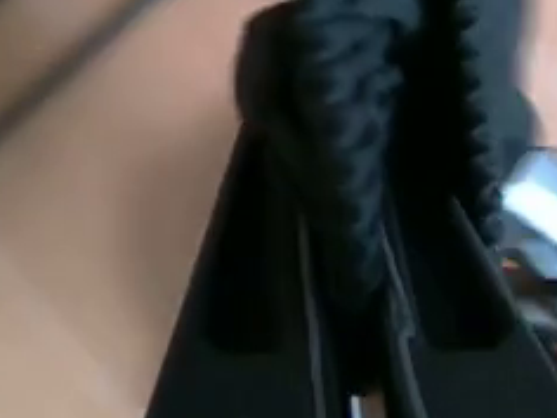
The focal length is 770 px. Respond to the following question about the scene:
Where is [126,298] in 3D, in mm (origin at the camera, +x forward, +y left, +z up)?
(1156, 227, -130)

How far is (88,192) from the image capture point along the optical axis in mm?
1152

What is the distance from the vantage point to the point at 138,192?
3.794ft

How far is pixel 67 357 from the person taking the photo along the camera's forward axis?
1151mm

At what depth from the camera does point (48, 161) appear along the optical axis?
45.25 inches

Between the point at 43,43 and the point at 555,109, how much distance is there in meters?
0.792

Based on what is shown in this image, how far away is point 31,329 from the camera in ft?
3.769

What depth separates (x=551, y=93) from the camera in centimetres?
119.7

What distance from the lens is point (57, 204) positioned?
1.150 meters

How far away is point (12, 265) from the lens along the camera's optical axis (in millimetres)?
1147

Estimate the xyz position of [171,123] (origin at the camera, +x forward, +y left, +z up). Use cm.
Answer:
(115.8, 16.3, 13.0)

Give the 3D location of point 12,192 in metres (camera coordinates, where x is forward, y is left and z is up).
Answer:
(1.146, 0.397, 0.027)

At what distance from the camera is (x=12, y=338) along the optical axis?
3.763 ft

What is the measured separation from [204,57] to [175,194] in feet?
0.694
